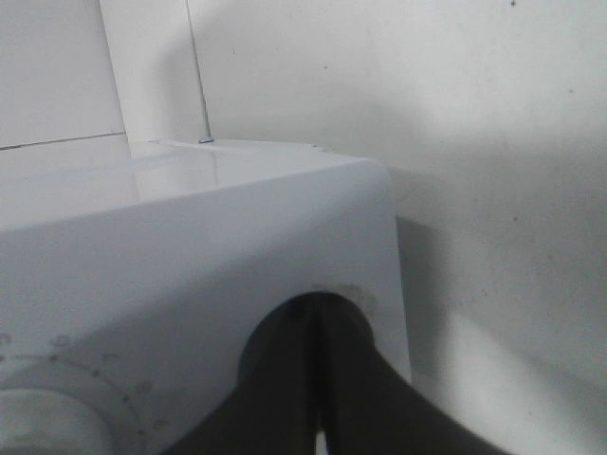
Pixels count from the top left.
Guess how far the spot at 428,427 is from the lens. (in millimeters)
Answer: 65 millimeters, roughly.
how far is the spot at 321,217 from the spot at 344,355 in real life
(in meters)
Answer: Close to 0.030 meters.
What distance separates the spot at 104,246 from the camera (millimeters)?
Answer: Approximately 86 millimeters.
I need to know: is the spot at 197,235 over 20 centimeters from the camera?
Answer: nope
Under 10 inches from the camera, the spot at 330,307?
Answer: yep
